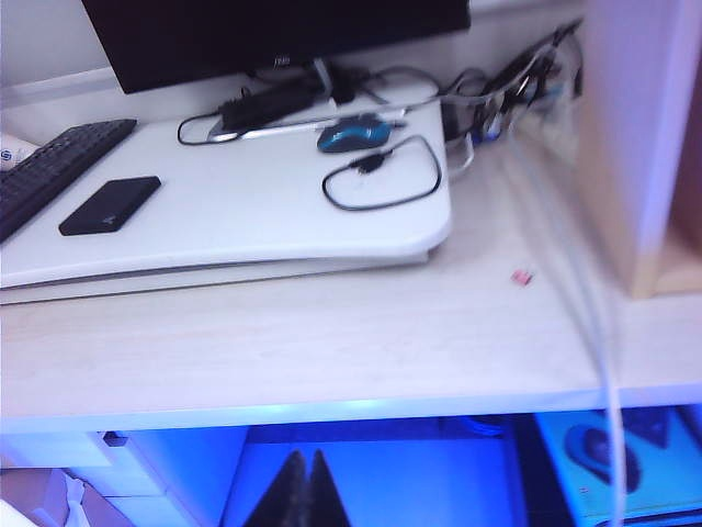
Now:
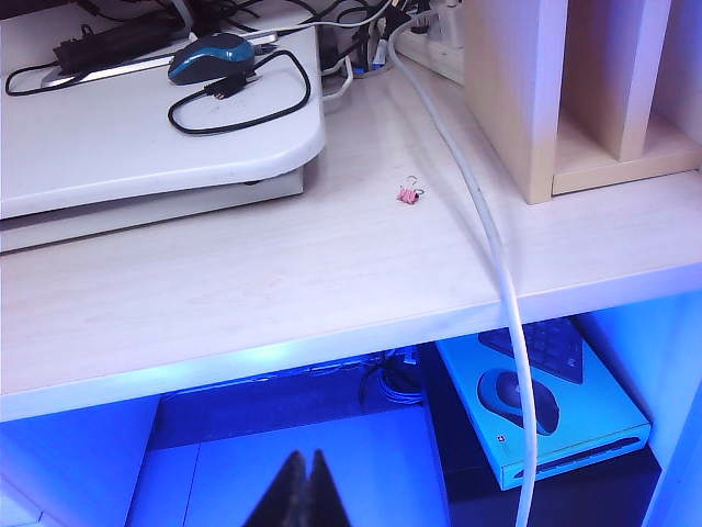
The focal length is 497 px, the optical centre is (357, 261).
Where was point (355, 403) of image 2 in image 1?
[435, 428]
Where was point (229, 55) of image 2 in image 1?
[370, 135]
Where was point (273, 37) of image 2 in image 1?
[403, 111]
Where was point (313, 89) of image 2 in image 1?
[443, 175]
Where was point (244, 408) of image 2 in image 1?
hidden
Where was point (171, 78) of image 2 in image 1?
[320, 148]
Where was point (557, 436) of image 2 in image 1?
[637, 496]
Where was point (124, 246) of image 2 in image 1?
[284, 294]
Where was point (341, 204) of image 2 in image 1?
[461, 277]
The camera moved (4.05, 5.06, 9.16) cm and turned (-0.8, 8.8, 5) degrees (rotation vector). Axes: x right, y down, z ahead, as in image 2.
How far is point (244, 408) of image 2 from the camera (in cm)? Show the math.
Same point in image 1: hidden, so can't triangulate
Estimated depth ≈ 118.6 cm
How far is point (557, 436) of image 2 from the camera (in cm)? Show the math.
Same point in image 1: (637, 496)
Lens distortion: small
With the camera's turn undone = (637, 496) rotated by (0.8, -8.8, -5) degrees = (560, 451)
Parallax in y = 451 - 436 = 15 px
Pixels from centre = 451 - 261 = 190 px
Depth = (focal length × move down - pixels from centre × move ahead) / parallax = (497 × 5.06 - 190 × 9.16) / 15 = (2514.82 - 1740.4) / 15 = 774.42 / 15 = 51.6 cm
